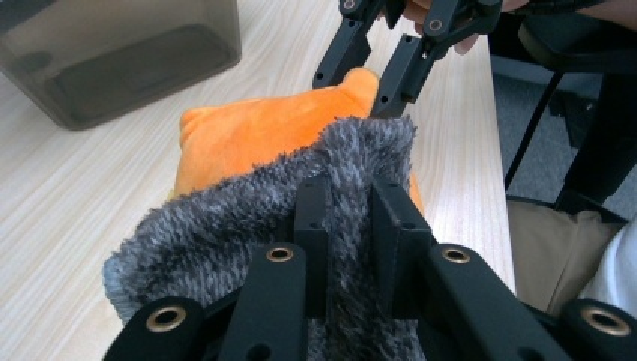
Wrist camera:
Prompt: Depth-wise, the spot at (424, 235) or the spot at (90, 312): which comes first?
(A) the spot at (90, 312) (B) the spot at (424, 235)
Response: (B)

Prompt: Estimate the true distance between the spot at (537, 325) and the spot at (424, 235).
(A) 1.6 cm (B) 2.7 cm (C) 1.0 cm
Response: (B)

Prompt: Let me check the distance from the spot at (550, 133) to the spot at (90, 312).
(A) 71.0 cm (B) 144.8 cm
Response: (B)

Prompt: How far is the spot at (274, 91) away from the spot at (353, 17)?
(A) 35.1 cm (B) 11.0 cm (C) 19.7 cm (D) 62.6 cm
Response: (C)

Prompt: the spot at (550, 133) vs the spot at (537, 325), which is further away
(A) the spot at (550, 133) (B) the spot at (537, 325)
Response: (A)

Prompt: Guess how far the spot at (274, 91) is from the lens.
(A) 52.9 cm (B) 33.7 cm
Response: (B)

